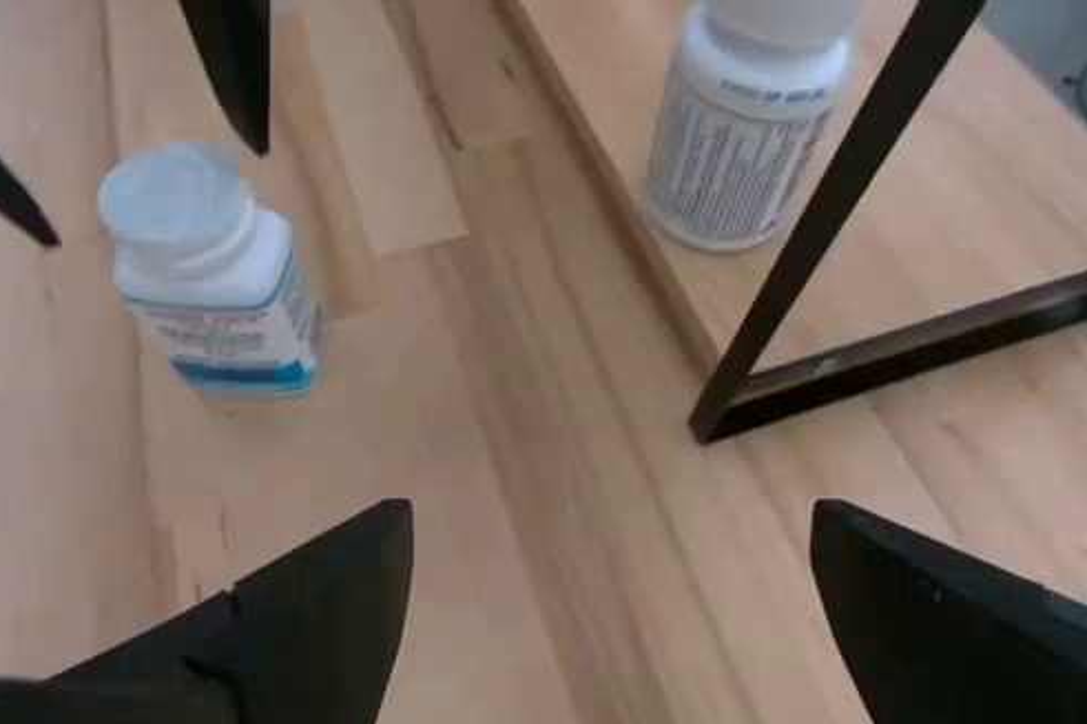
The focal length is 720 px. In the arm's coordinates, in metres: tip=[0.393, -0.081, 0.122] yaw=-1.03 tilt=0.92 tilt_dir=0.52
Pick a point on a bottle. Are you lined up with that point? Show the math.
Bottle: pixel (204, 264)
Spot straight below the gripper: (573, 688)
Offset right in the image ≈ -0.107 m
Offset up in the image ≈ 0.097 m
Image right, in the arm's axes = (cos(yaw), sin(yaw)) = (cos(-1.03), sin(-1.03)) = (0.515, -0.857)
Image up, in the arm's axes = (-sin(yaw), cos(yaw)) = (0.857, 0.515)
Move = offset right × image right + offset up × image up = -0.107 × (0.515, -0.857) + 0.097 × (0.857, 0.515) = (0.028, 0.142) m
Goal = tip + move = (0.393, -0.081) + (0.028, 0.142) = (0.421, 0.061) m
Length of the move = √(0.028² + 0.142²) = 0.145 m
Lined up (within 0.02 m)? 0.145 ≥ 0.02, so no
